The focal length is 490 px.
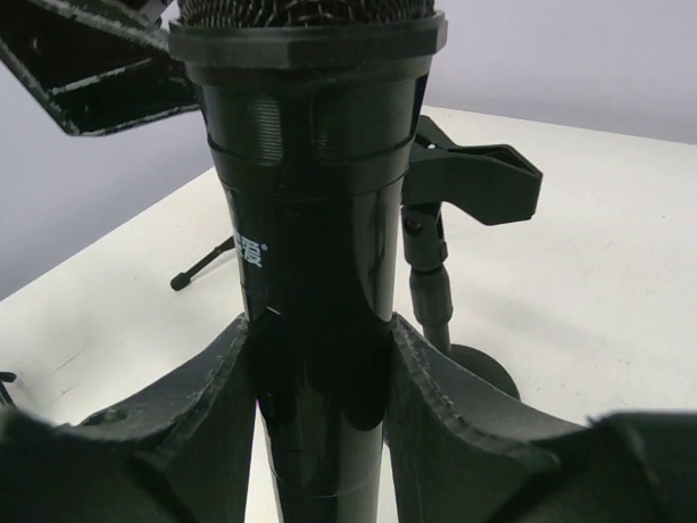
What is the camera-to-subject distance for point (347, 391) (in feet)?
0.382

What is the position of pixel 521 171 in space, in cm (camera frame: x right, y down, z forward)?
(7.6, -4.0, 22.0)

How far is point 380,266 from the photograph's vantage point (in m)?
0.106

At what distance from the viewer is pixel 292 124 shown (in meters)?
0.080

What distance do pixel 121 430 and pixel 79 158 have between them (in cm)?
77.0

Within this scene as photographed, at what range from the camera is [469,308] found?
461 mm

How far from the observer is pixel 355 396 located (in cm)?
11.8

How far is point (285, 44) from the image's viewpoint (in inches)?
2.78

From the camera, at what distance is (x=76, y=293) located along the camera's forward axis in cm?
61.4

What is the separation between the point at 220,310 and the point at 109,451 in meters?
0.504

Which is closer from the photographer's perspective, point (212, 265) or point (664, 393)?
point (664, 393)

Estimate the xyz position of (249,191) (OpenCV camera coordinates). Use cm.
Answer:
(-1.8, -1.3, 9.0)

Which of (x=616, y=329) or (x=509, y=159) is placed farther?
(x=616, y=329)

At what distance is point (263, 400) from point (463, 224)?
1.537 ft

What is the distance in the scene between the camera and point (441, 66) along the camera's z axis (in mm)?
785

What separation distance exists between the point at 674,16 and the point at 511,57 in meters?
0.198

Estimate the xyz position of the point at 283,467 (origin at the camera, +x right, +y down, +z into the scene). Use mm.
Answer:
(-18, 57, 133)

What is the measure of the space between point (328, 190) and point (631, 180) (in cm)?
57.5

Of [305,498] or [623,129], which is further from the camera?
[623,129]

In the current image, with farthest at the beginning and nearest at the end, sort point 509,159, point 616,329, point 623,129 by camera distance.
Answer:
point 623,129 > point 616,329 > point 509,159

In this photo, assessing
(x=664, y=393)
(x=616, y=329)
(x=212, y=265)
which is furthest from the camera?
(x=212, y=265)

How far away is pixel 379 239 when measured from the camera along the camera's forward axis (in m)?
0.102

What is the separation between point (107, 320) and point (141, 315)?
0.045 meters
